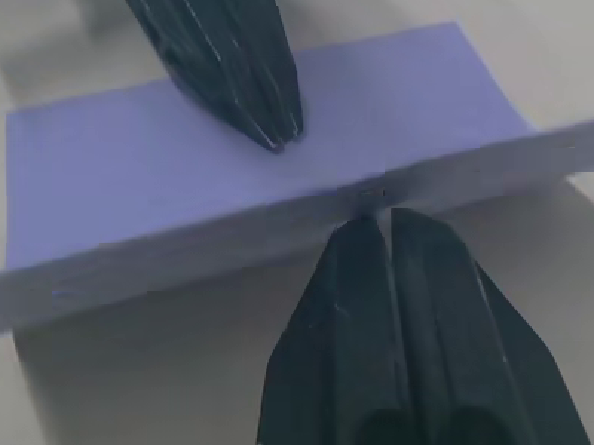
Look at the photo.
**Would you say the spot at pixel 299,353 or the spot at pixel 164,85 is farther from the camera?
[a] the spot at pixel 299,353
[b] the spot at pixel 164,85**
b

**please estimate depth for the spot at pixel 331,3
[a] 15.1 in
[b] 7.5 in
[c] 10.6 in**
b

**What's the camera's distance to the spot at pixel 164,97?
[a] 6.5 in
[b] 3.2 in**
a

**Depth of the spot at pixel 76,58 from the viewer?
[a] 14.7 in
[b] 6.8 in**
b

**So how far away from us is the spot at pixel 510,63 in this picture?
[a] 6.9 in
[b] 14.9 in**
a

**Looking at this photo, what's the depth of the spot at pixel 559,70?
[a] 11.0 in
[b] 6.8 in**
b

